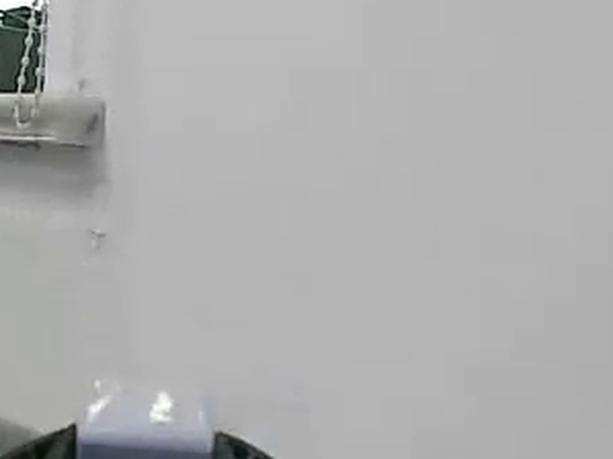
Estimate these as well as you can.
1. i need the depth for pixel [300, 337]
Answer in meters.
0.518m.
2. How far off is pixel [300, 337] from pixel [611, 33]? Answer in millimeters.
220mm.
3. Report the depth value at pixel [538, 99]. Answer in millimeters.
434mm.
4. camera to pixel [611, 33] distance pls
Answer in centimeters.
41.5cm.
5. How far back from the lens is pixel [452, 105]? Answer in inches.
18.1in.
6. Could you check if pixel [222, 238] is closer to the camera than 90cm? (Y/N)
Y.
